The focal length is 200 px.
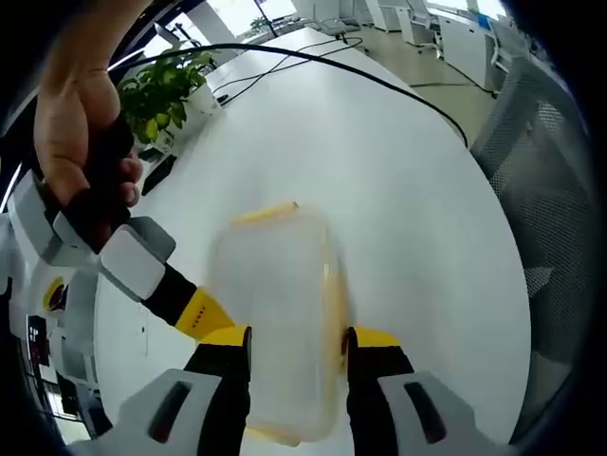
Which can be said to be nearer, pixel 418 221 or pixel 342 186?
pixel 418 221

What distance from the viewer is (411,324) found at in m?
0.142

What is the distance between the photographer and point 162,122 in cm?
36.4

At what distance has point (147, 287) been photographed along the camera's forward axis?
70 millimetres

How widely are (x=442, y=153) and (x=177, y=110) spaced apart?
23.22 inches

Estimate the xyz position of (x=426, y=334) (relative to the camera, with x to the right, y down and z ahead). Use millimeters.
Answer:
(110, 86, 133)

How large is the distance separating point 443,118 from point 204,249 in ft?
1.348

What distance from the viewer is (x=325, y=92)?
32.1 cm

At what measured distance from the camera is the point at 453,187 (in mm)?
168

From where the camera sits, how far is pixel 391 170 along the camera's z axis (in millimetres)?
205

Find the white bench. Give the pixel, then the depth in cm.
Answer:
[397,190], 19.4 cm

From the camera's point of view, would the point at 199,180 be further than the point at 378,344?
Yes

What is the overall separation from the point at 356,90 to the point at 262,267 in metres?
0.347

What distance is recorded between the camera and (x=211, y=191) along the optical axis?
32.0 cm

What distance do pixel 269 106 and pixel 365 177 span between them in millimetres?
302

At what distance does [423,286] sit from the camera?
0.493 feet

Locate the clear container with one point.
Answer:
(280, 324)

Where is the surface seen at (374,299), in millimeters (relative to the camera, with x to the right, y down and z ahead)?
(66, 57, 164)
